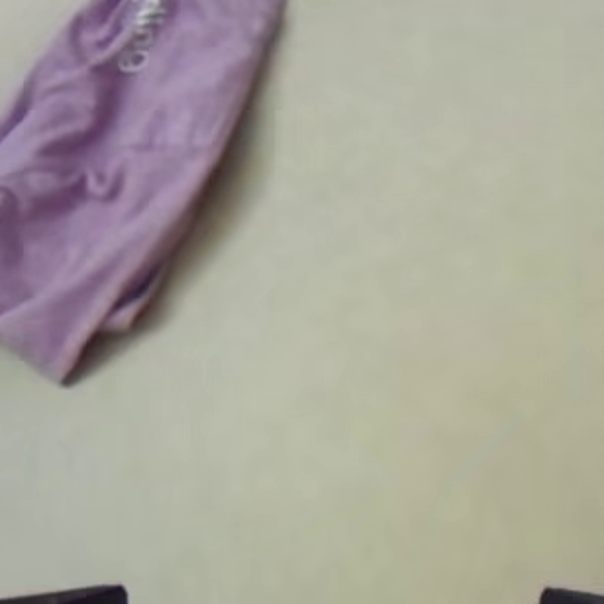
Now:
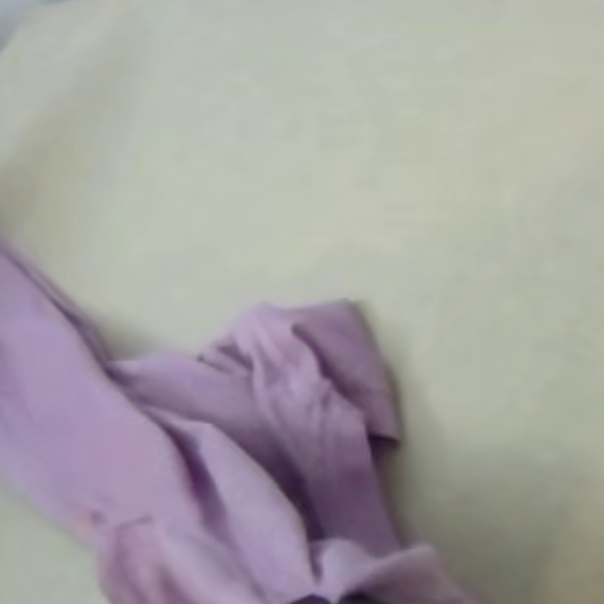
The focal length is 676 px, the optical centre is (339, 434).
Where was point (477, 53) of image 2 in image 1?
out of view
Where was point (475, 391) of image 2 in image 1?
[361, 214]
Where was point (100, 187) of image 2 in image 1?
[18, 17]
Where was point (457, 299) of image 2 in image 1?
[353, 131]
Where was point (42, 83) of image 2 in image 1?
out of view
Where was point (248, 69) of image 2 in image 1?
out of view
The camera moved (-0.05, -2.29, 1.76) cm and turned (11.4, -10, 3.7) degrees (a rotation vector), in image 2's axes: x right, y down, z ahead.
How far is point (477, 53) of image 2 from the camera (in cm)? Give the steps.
Match in image 1: out of view, so can't triangulate
Estimated depth ≈ 32.5 cm
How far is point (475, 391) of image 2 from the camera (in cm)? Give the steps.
Match in image 1: (361, 214)
Lens distortion: too large to triangulate
Estimated depth ≈ 27.5 cm
